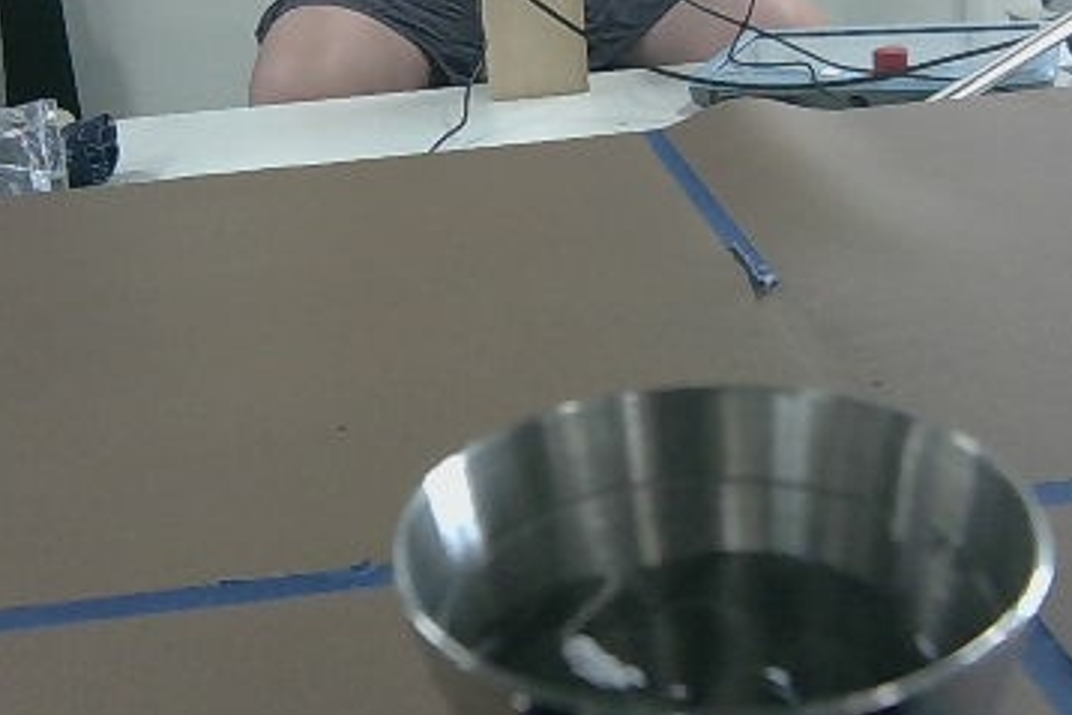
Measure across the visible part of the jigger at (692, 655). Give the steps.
Physical span ≈ 4.5 cm
Endpoints: (429, 655), (1013, 655)
Span in pixels = 1013 - 429 = 584 px
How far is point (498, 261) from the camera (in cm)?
53.3
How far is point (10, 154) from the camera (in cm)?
98.6
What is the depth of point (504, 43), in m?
1.296
